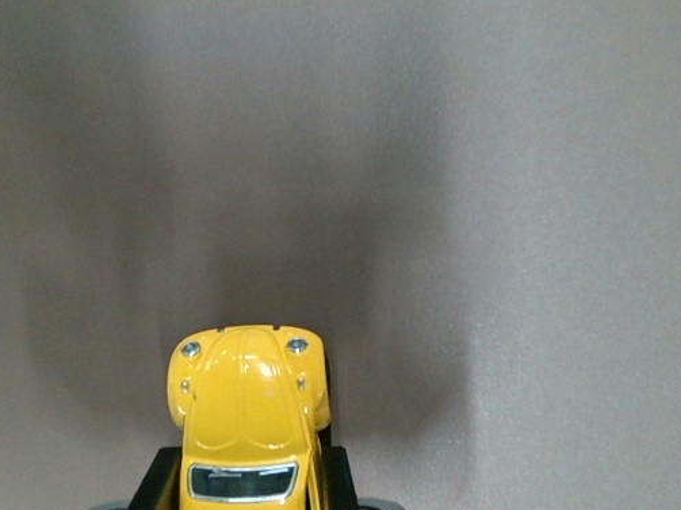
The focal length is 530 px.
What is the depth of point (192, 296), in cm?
16.6
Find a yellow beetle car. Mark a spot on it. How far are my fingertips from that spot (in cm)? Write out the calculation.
Where the fingertips would meet: pixel (253, 471), depth ≈ 16.4 cm
Yellow beetle car: pixel (247, 386), depth ≈ 14.1 cm
Ahead = object depth - fingertip depth = 14.1 - 16.4 = -2.3 cm
Right of the fingertips ≈ 0.0 cm
Down from the fingertips ≈ -3.1 cm
Total distance = √(ahead² + right² + down²) = √((-2.3)² + 0.0² + (-3.1)²) = 3.9 cm
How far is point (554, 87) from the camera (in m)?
0.148
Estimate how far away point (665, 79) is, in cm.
14.4
